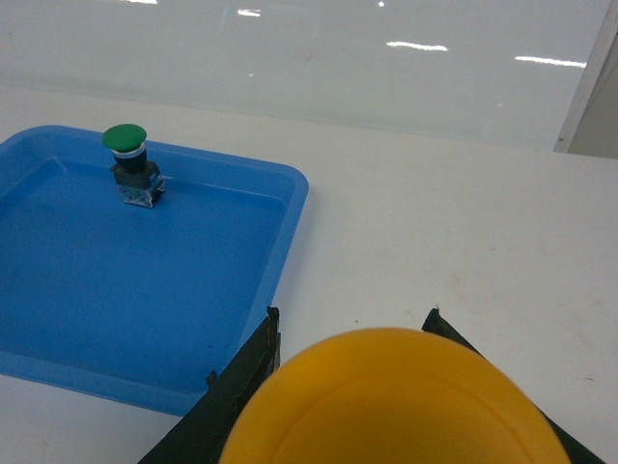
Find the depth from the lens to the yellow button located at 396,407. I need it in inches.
2.5 inches.
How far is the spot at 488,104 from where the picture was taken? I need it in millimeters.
526 millimeters.
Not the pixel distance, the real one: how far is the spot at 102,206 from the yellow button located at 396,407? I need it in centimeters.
39.9 centimeters.
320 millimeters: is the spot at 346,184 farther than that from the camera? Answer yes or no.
Yes.
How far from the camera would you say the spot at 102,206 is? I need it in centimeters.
38.5 centimeters.
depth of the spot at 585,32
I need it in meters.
0.479 meters.
